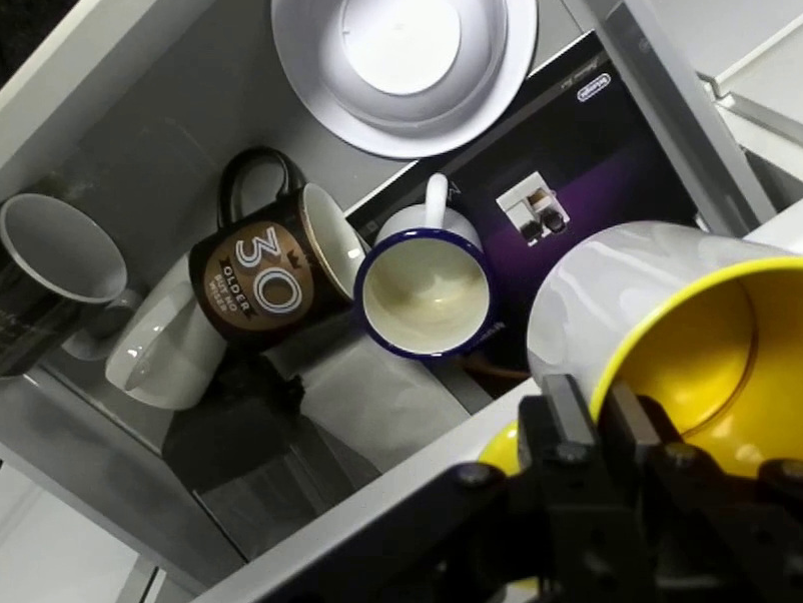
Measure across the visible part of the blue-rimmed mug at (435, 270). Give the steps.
True span: about 9.2 cm
Opposite edges: (359, 314), (481, 245)
Apparent span = sqrt((481 - 359)^2 + (314 - 245)^2) = 140 px
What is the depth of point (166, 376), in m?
0.48
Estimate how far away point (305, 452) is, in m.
0.53
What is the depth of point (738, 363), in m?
0.23
